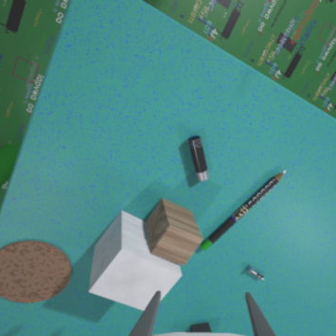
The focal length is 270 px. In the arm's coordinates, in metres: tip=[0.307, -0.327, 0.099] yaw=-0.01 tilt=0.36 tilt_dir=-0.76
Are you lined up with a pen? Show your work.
Pen: at (242, 211)
Spot straight below the gripper: (166, 185)
Gap right in the image ≈ 0.092 m
Gap up in the image ≈ -0.045 m
Image right, in the arm's axes = (cos(yaw), sin(yaw)) = (cos(-0.01), sin(-0.01)) = (1.000, -0.010)
Image up, in the arm's axes = (-sin(yaw), cos(yaw)) = (0.010, 1.000)
Move = gap right × image right + gap up × image up = 0.092 × (1.000, -0.010) + (-0.045) × (0.010, 1.000) = (0.092, -0.046) m
New position = tip + move = (0.307, -0.327) + (0.092, -0.046) = (0.399, -0.373) m
Length of the move = √(0.092² + (-0.046)²) = 0.103 m
Lined up (within 0.02 m)? 0.103 ≥ 0.02, so no
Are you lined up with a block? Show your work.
Block: at (173, 232)
Spot straight below the gripper: (166, 185)
Gap right in the image ≈ -0.004 m
Gap up in the image ≈ -0.025 m
Image right, in the arm's axes = (cos(yaw), sin(yaw)) = (cos(-0.01), sin(-0.01)) = (1.000, -0.010)
Image up, in the arm's axes = (-sin(yaw), cos(yaw)) = (0.010, 1.000)
Move = gap right × image right + gap up × image up = -0.004 × (1.000, -0.010) + (-0.025) × (0.010, 1.000) = (-0.004, -0.025) m
New position = tip + move = (0.307, -0.327) + (-0.004, -0.025) = (0.303, -0.352) m
Length of the move = √((-0.004)² + (-0.025)²) = 0.025 m
Lined up (within 0.02 m)? 0.025 ≥ 0.02, so no
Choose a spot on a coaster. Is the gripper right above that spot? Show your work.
Coaster: at (28, 272)
Spot straight below the gripper: (166, 185)
Gap right in the image ≈ -0.163 m
Gap up in the image ≈ -0.087 m
Image right, in the arm's axes = (cos(yaw), sin(yaw)) = (cos(-0.01), sin(-0.01)) = (1.000, -0.010)
Image up, in the arm's axes = (-sin(yaw), cos(yaw)) = (0.010, 1.000)
Move = gap right × image right + gap up × image up = -0.163 × (1.000, -0.010) + (-0.087) × (0.010, 1.000) = (-0.164, -0.085) m
New position = tip + move = (0.307, -0.327) + (-0.164, -0.085) = (0.143, -0.412) m
Length of the move = √((-0.164)² + (-0.085)²) = 0.185 m
Lined up (within 0.02 m)? 0.185 ≥ 0.02, so no
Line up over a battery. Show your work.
Battery: at (198, 158)
Spot straight below the gripper: (166, 185)
Gap right in the image ≈ 0.035 m
Gap up in the image ≈ 0.035 m
Image right, in the arm's axes = (cos(yaw), sin(yaw)) = (cos(-0.01), sin(-0.01)) = (1.000, -0.010)
Image up, in the arm's axes = (-sin(yaw), cos(yaw)) = (0.010, 1.000)
Move = gap right × image right + gap up × image up = 0.035 × (1.000, -0.010) + 0.035 × (0.010, 1.000) = (0.035, 0.035) m
New position = tip + move = (0.307, -0.327) + (0.035, 0.035) = (0.342, -0.292) m
Length of the move = √(0.035² + 0.035²) = 0.049 m
Lined up to begin with (within 0.02 m)? 0.049 ≥ 0.02, so no
